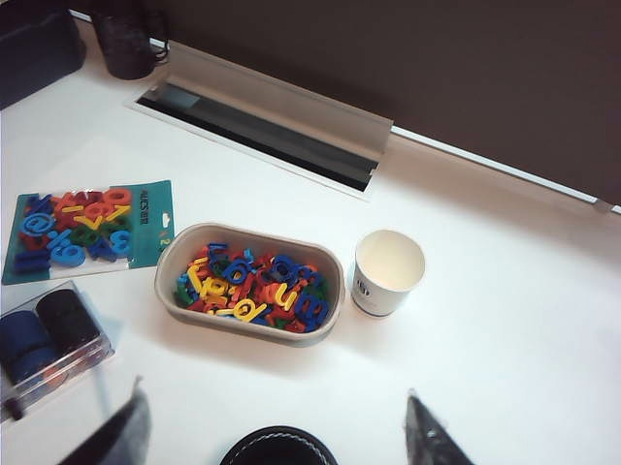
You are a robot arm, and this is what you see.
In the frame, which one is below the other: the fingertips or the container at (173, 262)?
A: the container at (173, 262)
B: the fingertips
B
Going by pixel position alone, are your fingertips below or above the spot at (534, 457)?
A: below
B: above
B
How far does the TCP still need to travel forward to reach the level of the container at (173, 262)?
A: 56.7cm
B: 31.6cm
B
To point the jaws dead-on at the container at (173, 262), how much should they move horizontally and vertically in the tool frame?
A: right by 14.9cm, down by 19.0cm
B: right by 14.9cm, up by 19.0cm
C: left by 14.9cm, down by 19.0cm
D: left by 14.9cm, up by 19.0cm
C
